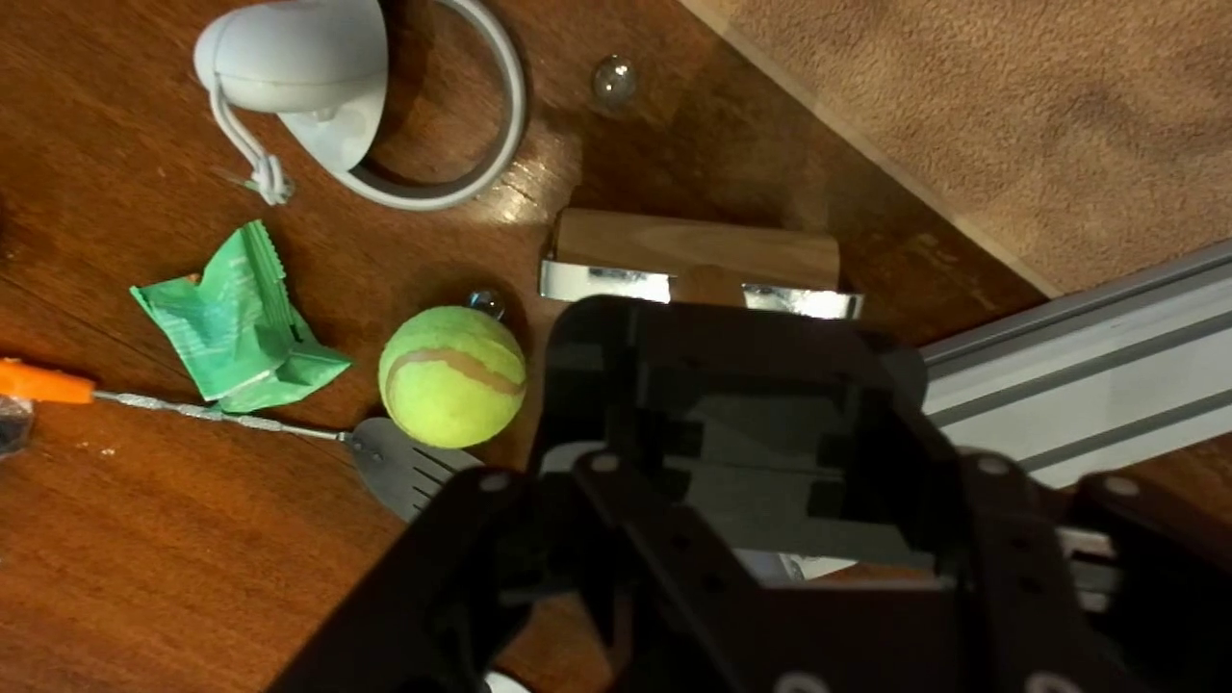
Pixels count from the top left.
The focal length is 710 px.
Q: Were the photo printed and hung upside down on a wall, which of the tennis ball seen at 451,380 or the white VR controller seen at 299,57 would be seen nearer the floor? Answer in JSON.
A: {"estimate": "the white VR controller"}
Q: If the rule is 'grab the white VR controller seen at 299,57 unless it is farther from the camera than the slotted spatula seen at 389,462', should the white VR controller seen at 299,57 be grabbed? Answer in JSON.
A: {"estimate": "yes"}
